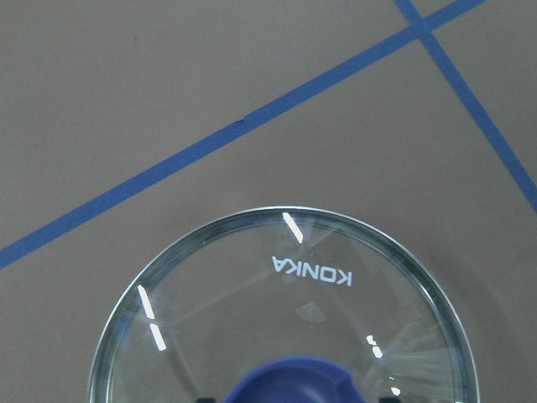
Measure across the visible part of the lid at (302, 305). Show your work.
True span ≈ 17.0 cm
Edge pixels: (117, 305), (450, 305)
Apparent span = 450 − 117 = 333 px
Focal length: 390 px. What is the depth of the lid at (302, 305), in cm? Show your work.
Depth = focal length × true span / apparent span = 390 × 17.0 / 333 = 19.9 cm
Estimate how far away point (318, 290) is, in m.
0.215
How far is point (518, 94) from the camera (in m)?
0.255
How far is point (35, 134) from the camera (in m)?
0.238
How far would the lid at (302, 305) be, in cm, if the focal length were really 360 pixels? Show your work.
Depth = focal length × true span / apparent span = 360 × 17.0 / 333 = 18.4 cm
